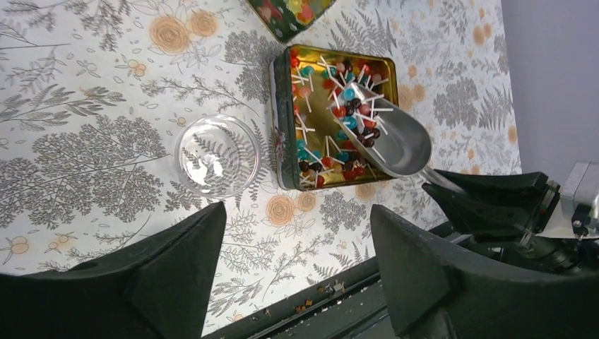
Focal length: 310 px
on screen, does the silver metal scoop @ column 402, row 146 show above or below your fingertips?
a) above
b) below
a)
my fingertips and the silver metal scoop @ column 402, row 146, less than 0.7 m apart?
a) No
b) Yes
b)
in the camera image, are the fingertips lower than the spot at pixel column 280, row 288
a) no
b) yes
a)
